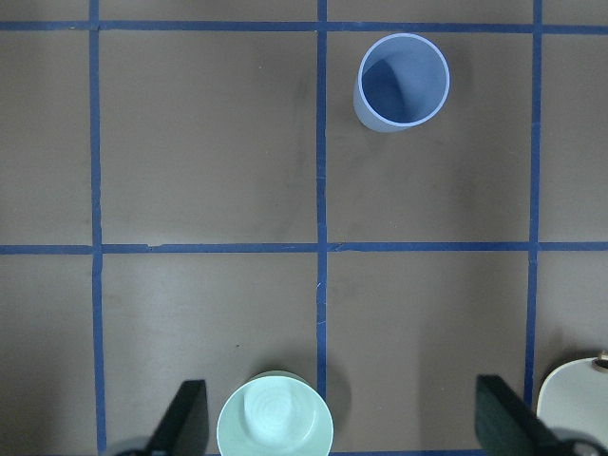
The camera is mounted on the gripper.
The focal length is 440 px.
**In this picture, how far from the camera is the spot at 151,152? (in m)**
0.473

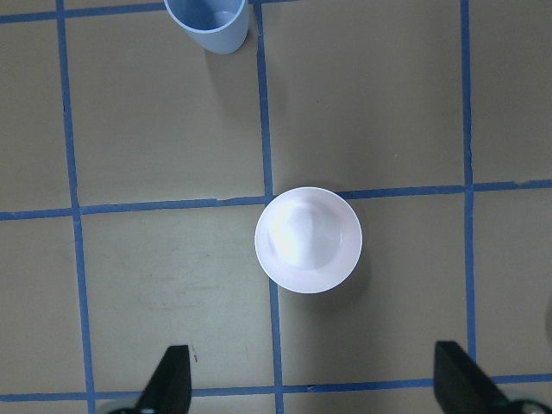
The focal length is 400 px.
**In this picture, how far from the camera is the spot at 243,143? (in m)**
0.482

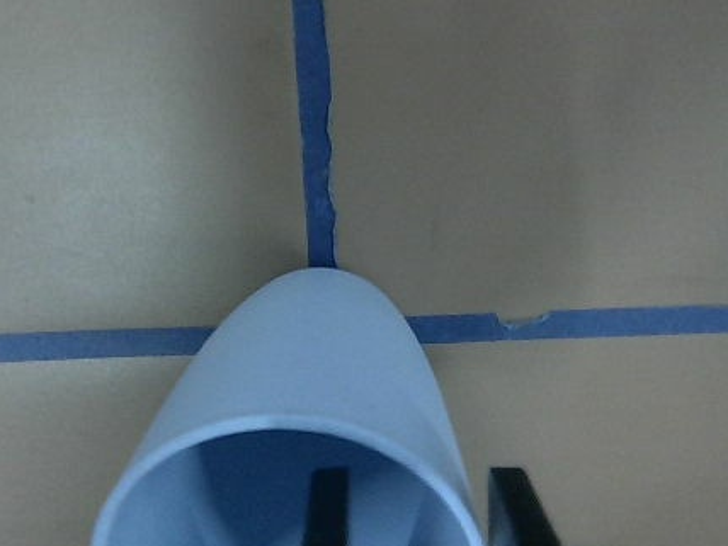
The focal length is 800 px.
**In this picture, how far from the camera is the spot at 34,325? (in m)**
0.287

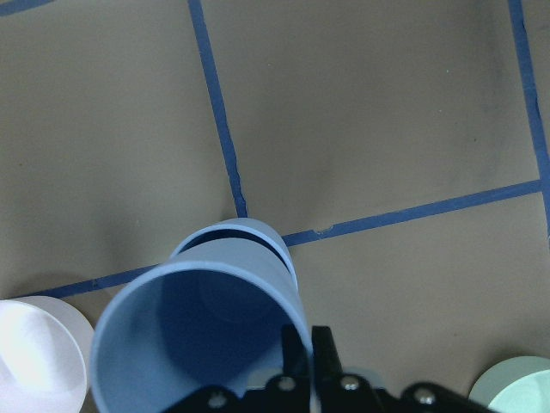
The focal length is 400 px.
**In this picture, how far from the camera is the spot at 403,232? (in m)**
0.328

